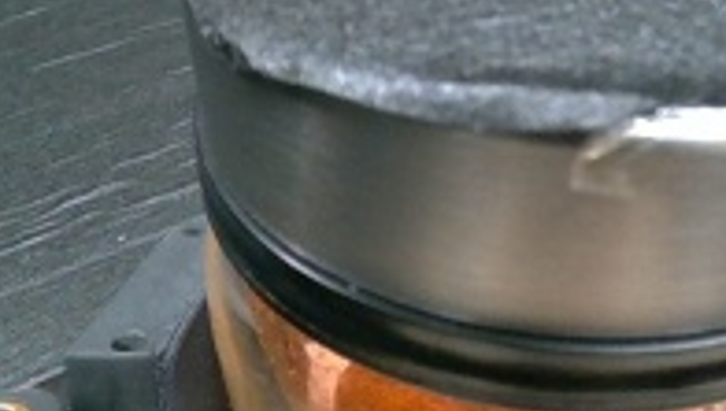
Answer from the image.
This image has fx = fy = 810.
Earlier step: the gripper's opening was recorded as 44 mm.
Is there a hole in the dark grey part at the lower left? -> Yes, there is.
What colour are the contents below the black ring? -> They are orange-brown.
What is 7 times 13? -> 7 times 13 is 91.
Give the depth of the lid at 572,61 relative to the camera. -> around 0.047 m
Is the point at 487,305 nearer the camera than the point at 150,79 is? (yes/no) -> yes
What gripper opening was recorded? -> 44 mm.
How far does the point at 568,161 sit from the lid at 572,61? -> around 0.006 m
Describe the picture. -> A close-up shows a container with a brushed metal band, a dusty grey top and an orange-brown lower part, beside a dark grey piece on a dark, streaked surface.
